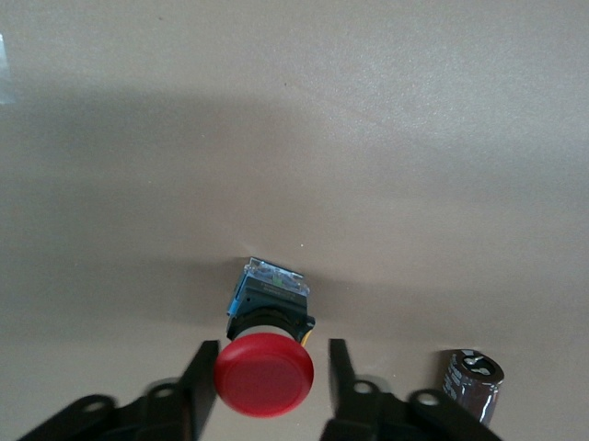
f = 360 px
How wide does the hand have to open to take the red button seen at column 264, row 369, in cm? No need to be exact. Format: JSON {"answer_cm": 4}
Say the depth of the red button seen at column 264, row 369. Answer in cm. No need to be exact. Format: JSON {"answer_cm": 13}
